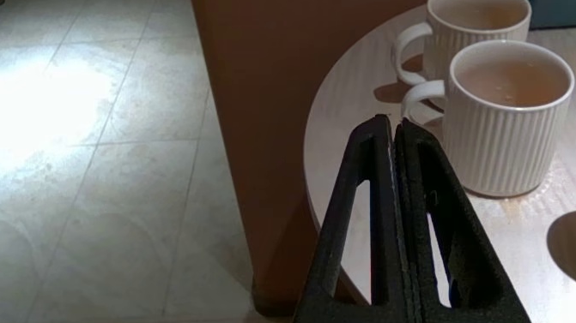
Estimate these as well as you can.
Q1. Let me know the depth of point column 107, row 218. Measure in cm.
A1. I'd say 147.5 centimetres.

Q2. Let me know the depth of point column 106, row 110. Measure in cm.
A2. I'd say 181.0 centimetres.

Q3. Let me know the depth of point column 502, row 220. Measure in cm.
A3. I'd say 43.2 centimetres.

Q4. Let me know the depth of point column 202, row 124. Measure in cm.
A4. I'd say 171.6 centimetres.

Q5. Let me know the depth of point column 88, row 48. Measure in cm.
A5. I'd say 208.1 centimetres.

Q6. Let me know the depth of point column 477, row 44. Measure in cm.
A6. I'd say 44.6 centimetres.

